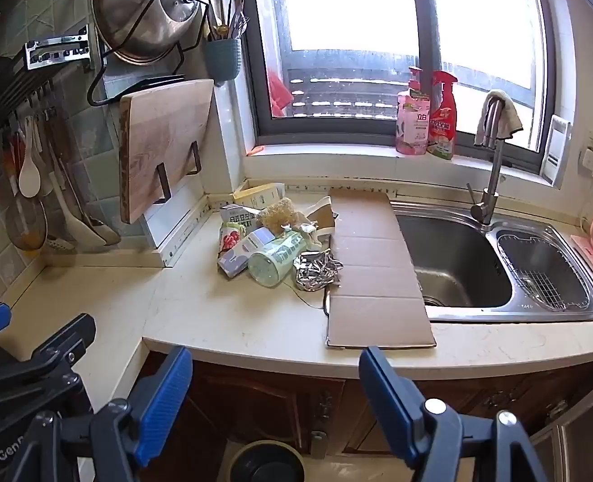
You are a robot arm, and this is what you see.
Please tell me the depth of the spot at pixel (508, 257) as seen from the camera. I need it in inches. The camera is 21.2 inches from the spot at pixel (508, 257).
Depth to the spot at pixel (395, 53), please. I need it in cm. 69.1 centimetres.
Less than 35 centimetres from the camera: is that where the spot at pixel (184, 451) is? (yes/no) No.
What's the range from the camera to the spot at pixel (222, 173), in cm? 70.9 centimetres, roughly.
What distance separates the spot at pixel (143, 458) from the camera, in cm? Approximately 5.1 centimetres.
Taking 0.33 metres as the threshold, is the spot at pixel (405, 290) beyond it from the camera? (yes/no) Yes.
